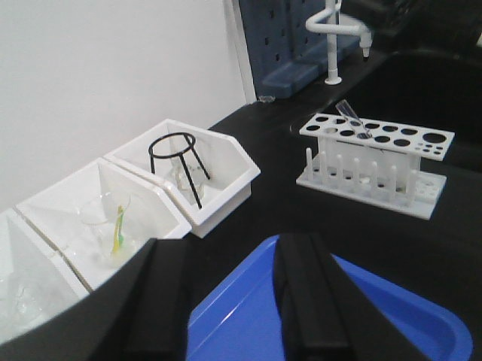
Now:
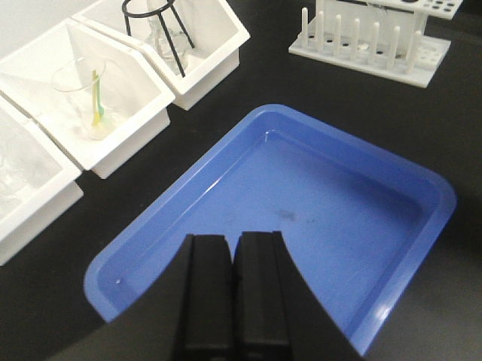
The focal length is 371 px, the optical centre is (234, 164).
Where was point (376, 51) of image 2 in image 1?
[378, 184]
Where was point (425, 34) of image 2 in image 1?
[420, 170]
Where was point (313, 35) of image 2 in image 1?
[318, 169]
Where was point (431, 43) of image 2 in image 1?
[427, 178]
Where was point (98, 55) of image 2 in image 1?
[123, 188]
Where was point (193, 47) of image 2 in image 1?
[209, 179]
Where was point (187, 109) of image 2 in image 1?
[202, 237]
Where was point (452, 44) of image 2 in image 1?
[448, 179]
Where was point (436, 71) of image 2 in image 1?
[436, 204]
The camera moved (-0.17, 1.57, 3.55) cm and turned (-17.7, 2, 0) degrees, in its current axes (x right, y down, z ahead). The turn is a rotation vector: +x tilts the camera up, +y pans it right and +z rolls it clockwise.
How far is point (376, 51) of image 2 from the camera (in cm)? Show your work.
In image 1: (378, 184)
Lens distortion: small
Without the rotation = (378, 184) rotated by (17.7, -2, 0) degrees = (367, 68)
Parallax in y = 68 - 51 = 17 px
Pixels from centre = 68 - 164 = -96 px
Depth = (focal length * move down - pixels from centre * move ahead) / parallax = (371 * 1.57 - (-96) * 3.55) / 17 = (582.47 - (-340.8)) / 17 = 923.27 / 17 = 54.3 cm
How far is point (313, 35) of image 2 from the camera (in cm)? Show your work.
In image 1: (318, 169)
Lens distortion: small
Without the rotation = (318, 169) rotated by (17.7, -2, 0) degrees = (308, 51)
Parallax in y = 51 - 35 = 16 px
Pixels from centre = 51 - 164 = -113 px
Depth = (focal length * move down - pixels from centre * move ahead) / parallax = (371 * 1.57 - (-113) * 3.55) / 16 = (582.47 - (-401.15)) / 16 = 983.62 / 16 = 61.5 cm
